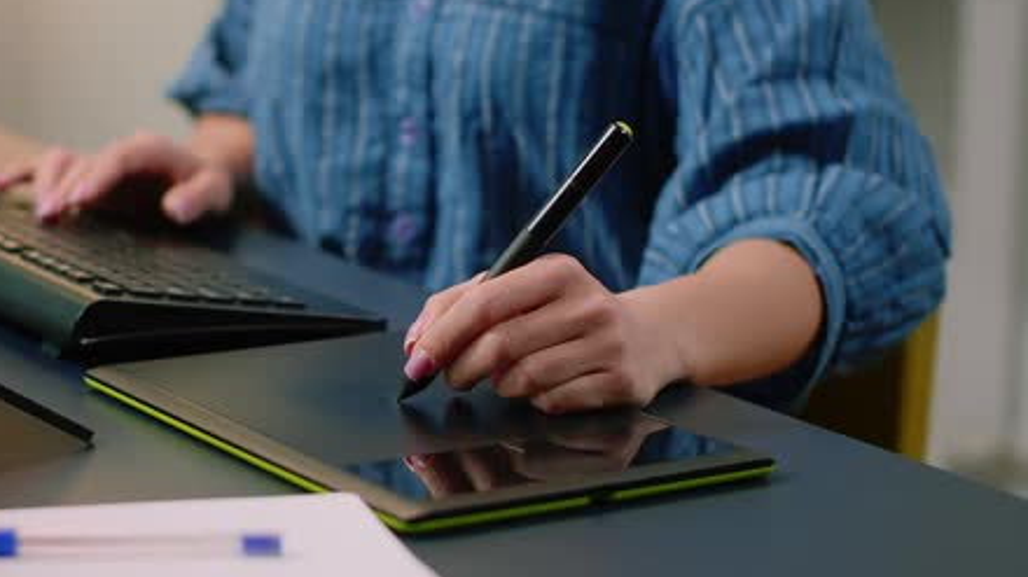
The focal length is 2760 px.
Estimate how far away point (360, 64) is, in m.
1.747
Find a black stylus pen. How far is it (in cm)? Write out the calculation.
Position in the image: (552, 216)
Endpoints: (398, 400), (627, 127)
Span in the image = √((627 − 398)² + (400 − 127)²) = 356 px
Real span ≈ 15.7 cm
Depth = focal length × real span / span in the image = 2760 × 15.7 / 356 = 121.7 cm
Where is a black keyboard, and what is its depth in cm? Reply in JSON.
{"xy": [68, 269], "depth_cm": 135.7}
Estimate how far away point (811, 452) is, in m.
1.189
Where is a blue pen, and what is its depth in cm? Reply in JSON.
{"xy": [29, 543], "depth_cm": 100.7}
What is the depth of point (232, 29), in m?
1.958
